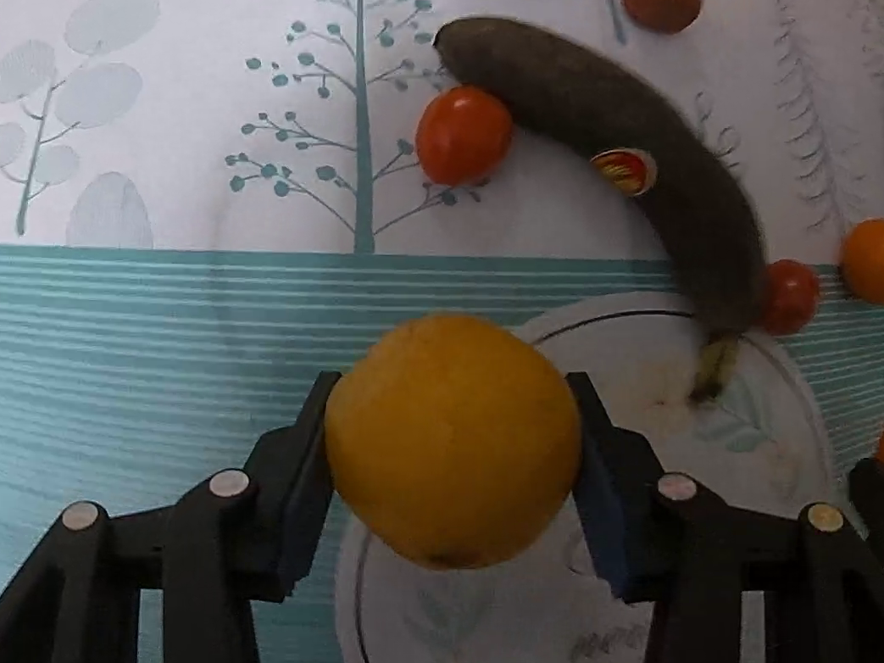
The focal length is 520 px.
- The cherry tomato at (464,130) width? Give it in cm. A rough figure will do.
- approximately 3 cm
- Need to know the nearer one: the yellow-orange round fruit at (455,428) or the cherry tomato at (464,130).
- the yellow-orange round fruit
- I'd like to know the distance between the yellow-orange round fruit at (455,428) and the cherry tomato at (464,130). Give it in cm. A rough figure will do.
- approximately 9 cm
